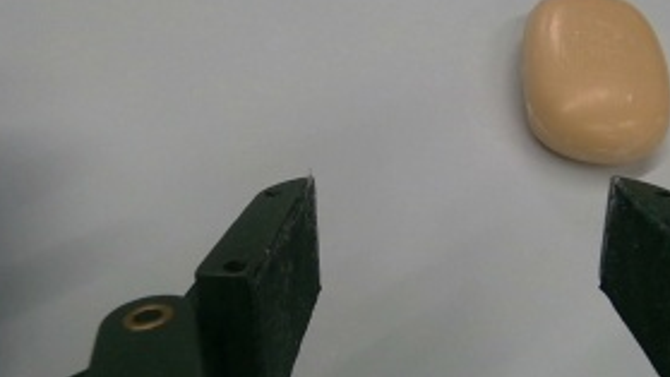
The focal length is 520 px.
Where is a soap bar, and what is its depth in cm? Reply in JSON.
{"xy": [596, 75], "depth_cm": 19.5}
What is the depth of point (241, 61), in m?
0.219
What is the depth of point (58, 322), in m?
0.151
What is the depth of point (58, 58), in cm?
21.3
